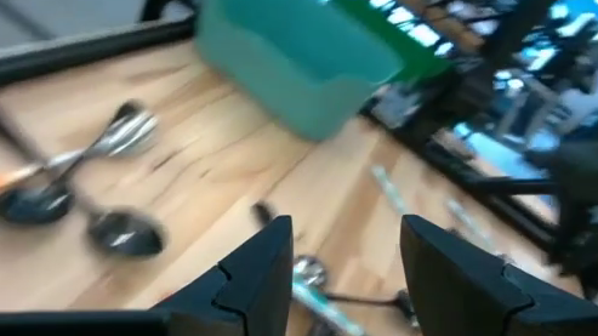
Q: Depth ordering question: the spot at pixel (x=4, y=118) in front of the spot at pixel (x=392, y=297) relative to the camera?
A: Yes.
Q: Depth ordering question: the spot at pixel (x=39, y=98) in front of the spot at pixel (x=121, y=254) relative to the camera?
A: No.
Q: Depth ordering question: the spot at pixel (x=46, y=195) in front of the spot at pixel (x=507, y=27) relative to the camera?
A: Yes.
